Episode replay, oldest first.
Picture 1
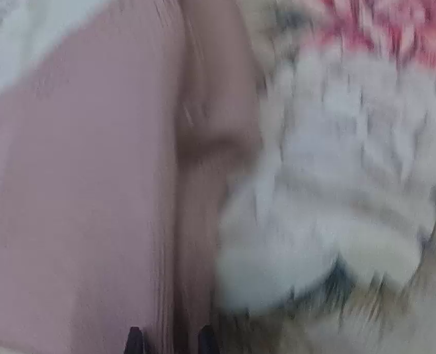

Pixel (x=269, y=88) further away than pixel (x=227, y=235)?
Yes.
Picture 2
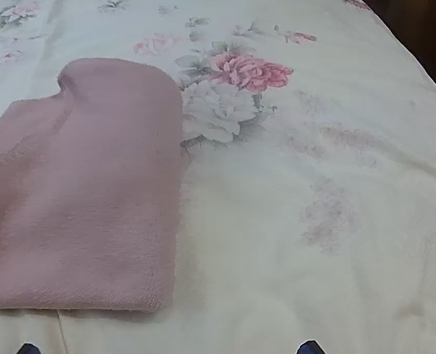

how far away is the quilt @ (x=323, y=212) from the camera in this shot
Around 12.3 inches.
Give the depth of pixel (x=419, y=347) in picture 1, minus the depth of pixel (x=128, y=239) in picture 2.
-5.8 inches.
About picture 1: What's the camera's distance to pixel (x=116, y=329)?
Around 4.8 inches.
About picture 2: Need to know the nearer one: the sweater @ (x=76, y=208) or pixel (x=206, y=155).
The sweater @ (x=76, y=208).
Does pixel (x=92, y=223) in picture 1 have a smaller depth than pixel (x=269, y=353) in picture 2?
Yes.
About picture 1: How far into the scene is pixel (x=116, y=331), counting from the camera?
Around 4.8 inches.
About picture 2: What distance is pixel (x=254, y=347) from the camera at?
Around 9.1 inches.
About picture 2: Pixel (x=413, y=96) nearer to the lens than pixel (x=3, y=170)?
No.
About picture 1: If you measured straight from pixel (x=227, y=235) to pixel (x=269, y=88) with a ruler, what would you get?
Around 3.0 inches.
